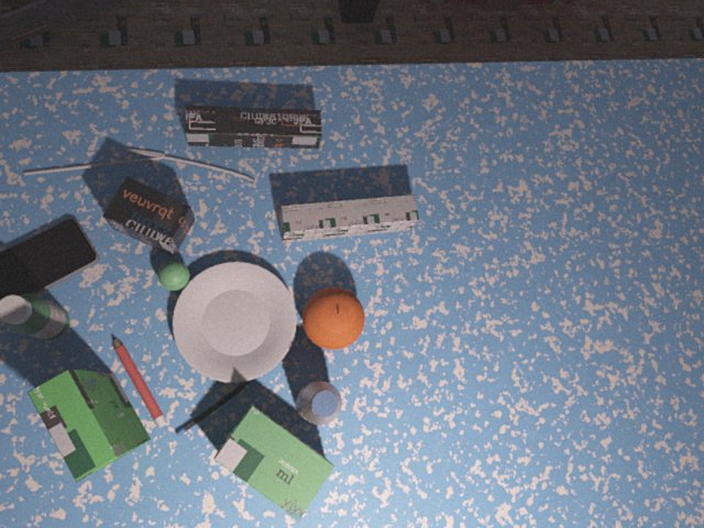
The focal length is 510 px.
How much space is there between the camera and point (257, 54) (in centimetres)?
182.7

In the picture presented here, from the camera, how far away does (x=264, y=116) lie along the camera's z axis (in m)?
0.73

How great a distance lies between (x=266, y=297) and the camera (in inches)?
27.90

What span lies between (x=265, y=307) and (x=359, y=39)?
152.1cm

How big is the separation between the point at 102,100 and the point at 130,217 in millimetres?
211

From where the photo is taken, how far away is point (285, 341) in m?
0.69

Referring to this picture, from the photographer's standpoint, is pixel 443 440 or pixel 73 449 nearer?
pixel 73 449

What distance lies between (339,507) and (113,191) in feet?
1.72

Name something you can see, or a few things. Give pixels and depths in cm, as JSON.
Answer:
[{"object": "box", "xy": [88, 419], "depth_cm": 48.2}, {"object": "pencil", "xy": [211, 409], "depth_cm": 66.2}]

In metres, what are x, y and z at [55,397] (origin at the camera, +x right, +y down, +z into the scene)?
(-0.278, 0.125, 0.481)

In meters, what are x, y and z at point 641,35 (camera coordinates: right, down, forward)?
(1.245, -0.981, 2.201)

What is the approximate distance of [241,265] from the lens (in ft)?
2.29

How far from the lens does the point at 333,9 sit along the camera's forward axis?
1932 millimetres

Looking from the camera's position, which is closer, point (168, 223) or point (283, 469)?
point (283, 469)

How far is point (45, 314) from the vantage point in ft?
1.92

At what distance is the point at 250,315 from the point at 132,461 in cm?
23.0

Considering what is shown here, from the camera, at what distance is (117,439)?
1.675 ft

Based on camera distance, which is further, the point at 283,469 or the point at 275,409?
the point at 275,409
